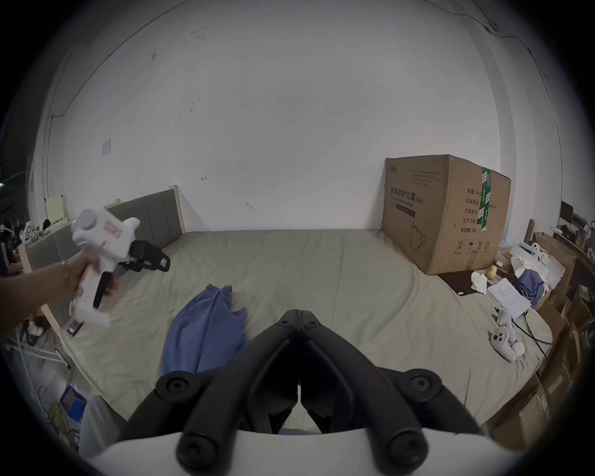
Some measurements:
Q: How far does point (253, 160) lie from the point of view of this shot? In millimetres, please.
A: Approximately 1046 millimetres.
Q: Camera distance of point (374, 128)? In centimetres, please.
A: Approximately 92.4 centimetres.
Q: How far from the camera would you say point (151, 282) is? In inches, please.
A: Approximately 22.6 inches.
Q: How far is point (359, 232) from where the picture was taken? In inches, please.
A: Approximately 42.6 inches.
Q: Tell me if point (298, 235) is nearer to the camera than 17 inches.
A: No.
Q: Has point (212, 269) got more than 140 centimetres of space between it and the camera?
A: No.
